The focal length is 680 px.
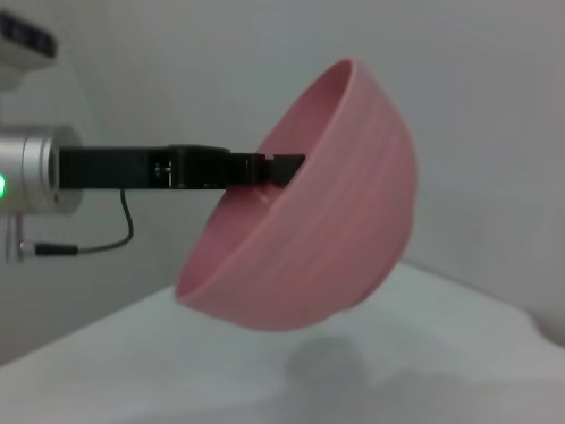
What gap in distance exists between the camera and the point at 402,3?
0.53 m

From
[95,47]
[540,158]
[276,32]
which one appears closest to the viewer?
[540,158]

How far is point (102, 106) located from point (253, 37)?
0.57 metres

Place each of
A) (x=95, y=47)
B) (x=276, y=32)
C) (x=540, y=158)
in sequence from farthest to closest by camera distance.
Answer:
(x=95, y=47)
(x=276, y=32)
(x=540, y=158)

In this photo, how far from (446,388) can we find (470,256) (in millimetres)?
140

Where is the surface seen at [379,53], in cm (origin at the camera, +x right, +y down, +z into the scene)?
(8.2, -13.4, 57.5)

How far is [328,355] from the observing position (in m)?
0.58

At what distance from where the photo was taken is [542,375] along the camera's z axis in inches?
19.33

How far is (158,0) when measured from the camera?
852mm

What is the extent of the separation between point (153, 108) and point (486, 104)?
2.044 feet

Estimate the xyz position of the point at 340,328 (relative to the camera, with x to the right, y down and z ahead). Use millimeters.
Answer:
(52, 104, 617)

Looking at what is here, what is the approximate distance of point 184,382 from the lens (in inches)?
23.91

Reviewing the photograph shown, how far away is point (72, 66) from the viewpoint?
1165mm

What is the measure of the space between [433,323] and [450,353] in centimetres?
4.7

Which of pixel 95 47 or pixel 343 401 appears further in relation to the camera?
pixel 95 47

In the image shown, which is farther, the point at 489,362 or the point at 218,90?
the point at 218,90

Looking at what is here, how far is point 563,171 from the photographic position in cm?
47.4

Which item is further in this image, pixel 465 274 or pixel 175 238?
pixel 175 238

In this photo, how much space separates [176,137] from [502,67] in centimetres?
60.4

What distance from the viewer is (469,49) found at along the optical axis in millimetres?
493

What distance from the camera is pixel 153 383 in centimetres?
61.9

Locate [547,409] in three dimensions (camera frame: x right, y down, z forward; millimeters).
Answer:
(175, 131, 458)
